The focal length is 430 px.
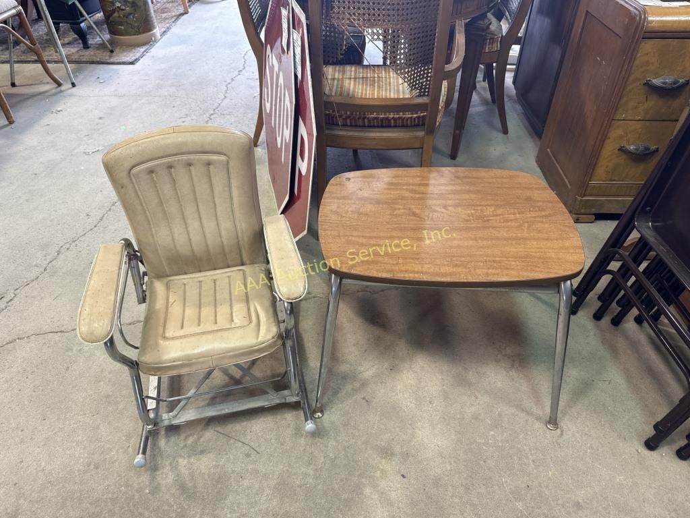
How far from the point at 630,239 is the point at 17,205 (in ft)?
9.20

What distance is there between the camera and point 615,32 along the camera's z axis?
1.55 m

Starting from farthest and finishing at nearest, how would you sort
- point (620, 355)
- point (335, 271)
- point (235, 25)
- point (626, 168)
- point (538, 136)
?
point (235, 25), point (538, 136), point (626, 168), point (620, 355), point (335, 271)

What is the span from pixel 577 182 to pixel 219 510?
181 centimetres

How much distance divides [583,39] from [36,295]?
2.42 meters

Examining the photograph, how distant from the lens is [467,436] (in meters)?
1.24

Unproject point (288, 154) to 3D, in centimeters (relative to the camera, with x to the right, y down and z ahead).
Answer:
(-20, -37, 155)

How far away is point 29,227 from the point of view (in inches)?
76.4

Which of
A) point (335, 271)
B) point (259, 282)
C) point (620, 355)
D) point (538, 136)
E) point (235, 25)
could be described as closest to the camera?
point (335, 271)

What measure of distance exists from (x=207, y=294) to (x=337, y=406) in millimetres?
514

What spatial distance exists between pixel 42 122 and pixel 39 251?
133cm

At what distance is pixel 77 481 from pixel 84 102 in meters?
2.61

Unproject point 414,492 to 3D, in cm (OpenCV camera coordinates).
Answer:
(18, 61, 113)

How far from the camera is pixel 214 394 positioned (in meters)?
1.35

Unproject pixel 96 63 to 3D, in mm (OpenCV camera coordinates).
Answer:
(-1961, -1546, 3406)

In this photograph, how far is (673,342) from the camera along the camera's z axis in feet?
4.88

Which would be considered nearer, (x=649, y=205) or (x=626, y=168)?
(x=649, y=205)

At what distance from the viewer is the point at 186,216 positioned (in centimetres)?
116

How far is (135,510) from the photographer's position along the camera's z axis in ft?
3.61

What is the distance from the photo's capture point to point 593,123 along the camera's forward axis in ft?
5.63

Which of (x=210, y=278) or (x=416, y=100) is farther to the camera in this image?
(x=416, y=100)

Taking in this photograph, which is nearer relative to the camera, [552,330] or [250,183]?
[250,183]

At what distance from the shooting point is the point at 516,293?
1689mm
